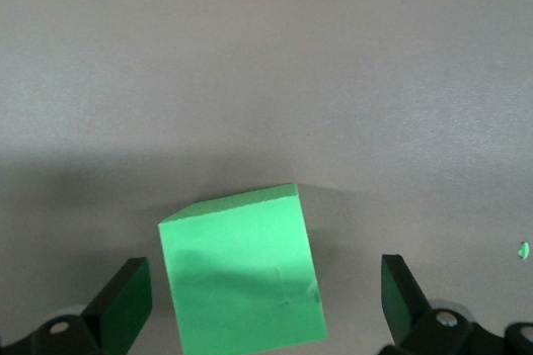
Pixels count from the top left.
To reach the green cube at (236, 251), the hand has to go left.
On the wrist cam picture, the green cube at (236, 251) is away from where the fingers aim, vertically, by 1.0 centimeters up.
